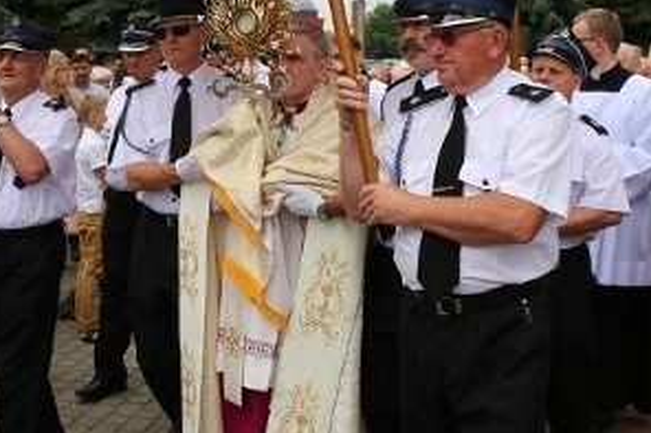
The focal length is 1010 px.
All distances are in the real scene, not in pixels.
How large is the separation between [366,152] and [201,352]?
1320mm

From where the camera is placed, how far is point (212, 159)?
13.6 ft

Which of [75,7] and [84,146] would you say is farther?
[75,7]

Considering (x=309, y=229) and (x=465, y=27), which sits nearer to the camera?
(x=465, y=27)

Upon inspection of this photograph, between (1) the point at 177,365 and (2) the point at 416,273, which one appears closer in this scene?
(2) the point at 416,273

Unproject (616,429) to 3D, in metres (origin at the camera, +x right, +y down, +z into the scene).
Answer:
(1.64, 1.19, 5.93)

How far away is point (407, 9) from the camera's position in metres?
3.55

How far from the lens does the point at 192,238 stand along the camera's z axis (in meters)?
4.26

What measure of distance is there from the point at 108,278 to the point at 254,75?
2.53m

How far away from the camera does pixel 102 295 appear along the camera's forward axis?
6.41 m

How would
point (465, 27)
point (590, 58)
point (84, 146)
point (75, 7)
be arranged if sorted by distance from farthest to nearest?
point (75, 7)
point (84, 146)
point (590, 58)
point (465, 27)

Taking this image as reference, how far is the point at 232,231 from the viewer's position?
4.22m

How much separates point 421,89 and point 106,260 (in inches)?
121

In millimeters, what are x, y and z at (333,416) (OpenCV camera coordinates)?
(26, 776, 4031)

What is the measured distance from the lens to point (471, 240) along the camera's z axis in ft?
10.2

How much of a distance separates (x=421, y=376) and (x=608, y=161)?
164cm

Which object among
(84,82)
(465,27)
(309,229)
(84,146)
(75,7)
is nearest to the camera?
(465,27)

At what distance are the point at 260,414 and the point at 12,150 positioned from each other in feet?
5.12

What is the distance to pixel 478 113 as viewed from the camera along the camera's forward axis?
326 centimetres

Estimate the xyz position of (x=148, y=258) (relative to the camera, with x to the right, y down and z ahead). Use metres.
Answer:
(-0.81, 0.19, 4.61)

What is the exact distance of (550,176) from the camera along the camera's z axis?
123 inches

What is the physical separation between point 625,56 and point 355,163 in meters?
5.43

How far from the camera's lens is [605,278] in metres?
5.60
